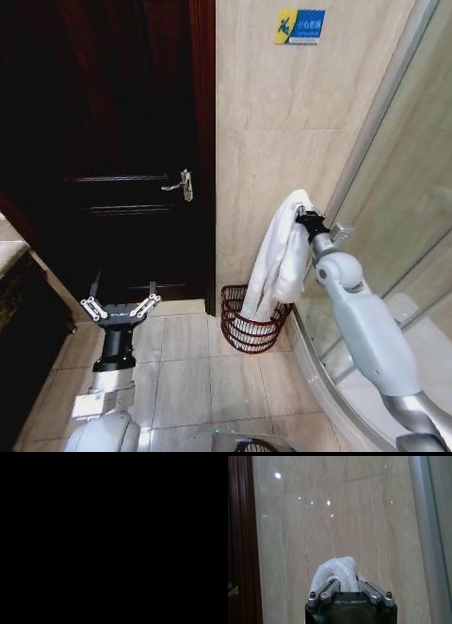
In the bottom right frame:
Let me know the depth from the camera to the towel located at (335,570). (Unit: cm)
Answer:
18 cm
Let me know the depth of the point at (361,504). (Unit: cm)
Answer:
34 cm
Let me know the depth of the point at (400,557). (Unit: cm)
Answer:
33 cm
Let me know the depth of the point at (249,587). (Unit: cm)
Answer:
33 cm
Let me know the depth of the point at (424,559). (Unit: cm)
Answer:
31 cm
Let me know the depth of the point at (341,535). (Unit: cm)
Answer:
34 cm
